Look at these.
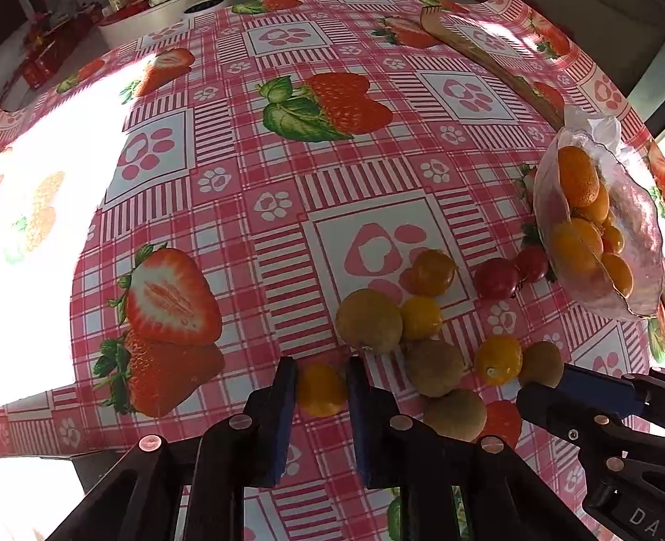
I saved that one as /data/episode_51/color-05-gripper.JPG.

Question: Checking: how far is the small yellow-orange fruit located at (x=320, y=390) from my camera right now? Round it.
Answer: 11 cm.

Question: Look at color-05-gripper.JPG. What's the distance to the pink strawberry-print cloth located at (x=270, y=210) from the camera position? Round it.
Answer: 15 cm.

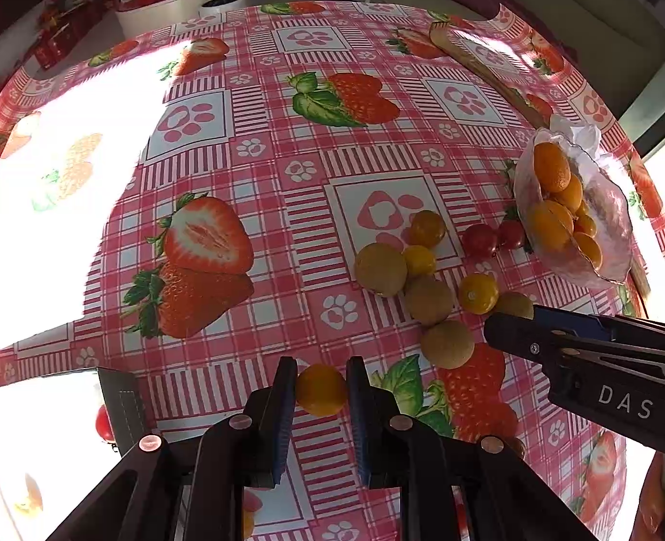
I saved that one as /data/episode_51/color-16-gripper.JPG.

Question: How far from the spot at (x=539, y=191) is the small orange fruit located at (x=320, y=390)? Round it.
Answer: 17 cm.

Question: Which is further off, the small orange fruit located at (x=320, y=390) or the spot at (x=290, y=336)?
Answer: The spot at (x=290, y=336).

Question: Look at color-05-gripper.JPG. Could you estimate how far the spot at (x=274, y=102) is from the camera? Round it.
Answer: 18 cm.

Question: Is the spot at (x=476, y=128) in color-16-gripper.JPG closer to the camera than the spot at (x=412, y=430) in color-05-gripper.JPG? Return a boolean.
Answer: False

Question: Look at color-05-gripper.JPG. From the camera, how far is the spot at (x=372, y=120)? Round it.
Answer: 18 cm.

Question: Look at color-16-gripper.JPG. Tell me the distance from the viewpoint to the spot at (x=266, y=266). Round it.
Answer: 16 cm.

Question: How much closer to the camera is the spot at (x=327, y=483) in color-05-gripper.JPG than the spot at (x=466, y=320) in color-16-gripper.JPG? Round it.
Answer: 5 cm.

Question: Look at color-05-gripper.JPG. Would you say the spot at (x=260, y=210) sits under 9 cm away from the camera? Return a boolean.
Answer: False

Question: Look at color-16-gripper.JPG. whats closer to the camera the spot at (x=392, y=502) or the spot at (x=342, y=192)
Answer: The spot at (x=392, y=502).

